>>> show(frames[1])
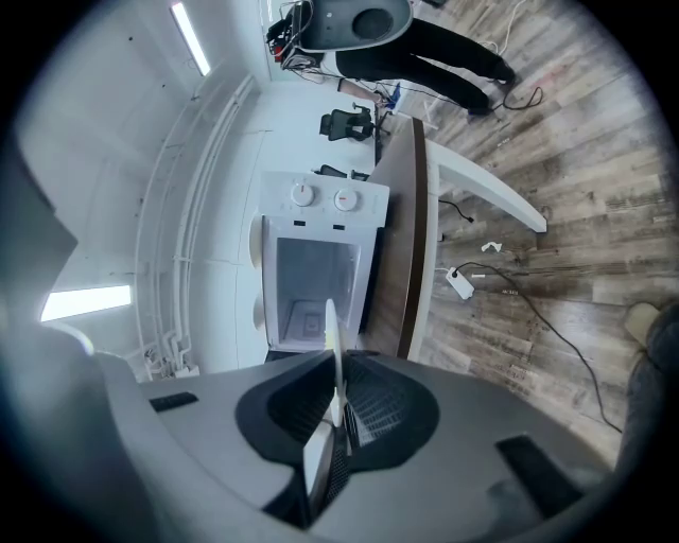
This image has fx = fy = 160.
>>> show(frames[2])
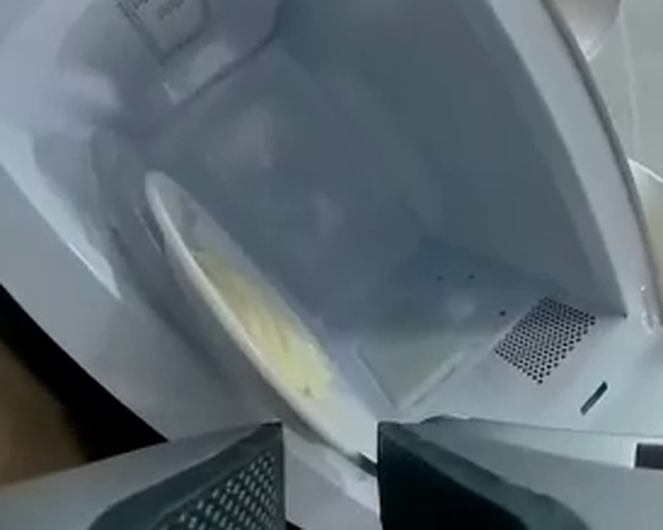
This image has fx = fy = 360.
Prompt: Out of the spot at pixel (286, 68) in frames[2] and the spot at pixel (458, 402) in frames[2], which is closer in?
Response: The spot at pixel (458, 402) in frames[2].

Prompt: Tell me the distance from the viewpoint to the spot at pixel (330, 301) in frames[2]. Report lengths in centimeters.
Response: 40.9 centimeters.

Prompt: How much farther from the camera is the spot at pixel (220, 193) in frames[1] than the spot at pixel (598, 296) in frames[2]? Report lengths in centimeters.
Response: 188.6 centimeters.

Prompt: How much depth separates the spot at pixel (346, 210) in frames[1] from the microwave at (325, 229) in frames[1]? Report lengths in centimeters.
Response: 4.5 centimeters.

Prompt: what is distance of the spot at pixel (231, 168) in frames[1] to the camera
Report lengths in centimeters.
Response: 208.1 centimeters.

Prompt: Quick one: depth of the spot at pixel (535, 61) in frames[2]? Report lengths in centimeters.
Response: 12.5 centimeters.

